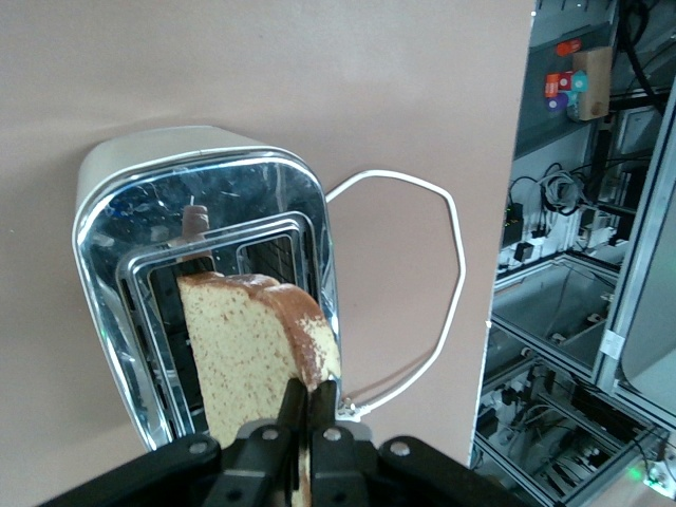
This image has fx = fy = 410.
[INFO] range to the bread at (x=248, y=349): 7 inches
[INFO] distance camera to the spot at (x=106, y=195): 8 inches
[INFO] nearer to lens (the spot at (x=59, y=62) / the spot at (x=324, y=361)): the spot at (x=324, y=361)
